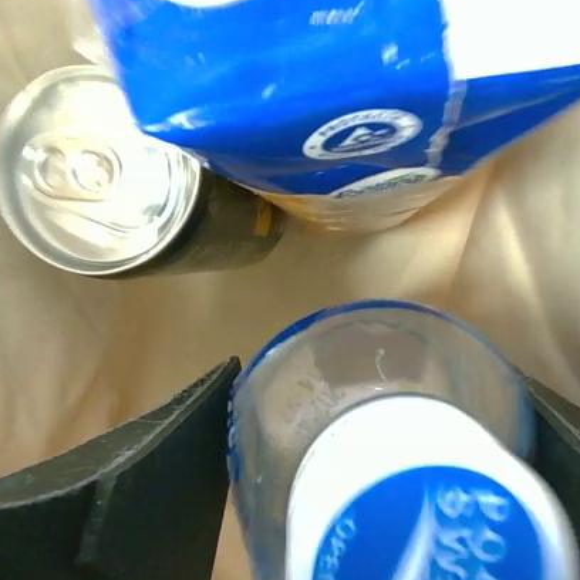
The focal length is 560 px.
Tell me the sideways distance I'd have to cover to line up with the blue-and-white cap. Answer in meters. The lateral shift required before the jaws line up with the blue-and-white cap is 0.007 metres to the right.
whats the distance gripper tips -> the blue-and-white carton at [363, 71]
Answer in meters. The blue-and-white carton lies roughly 0.097 metres from the fingertips.
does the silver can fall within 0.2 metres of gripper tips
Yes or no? Yes
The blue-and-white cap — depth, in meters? The blue-and-white cap appears at a camera distance of 0.068 metres.
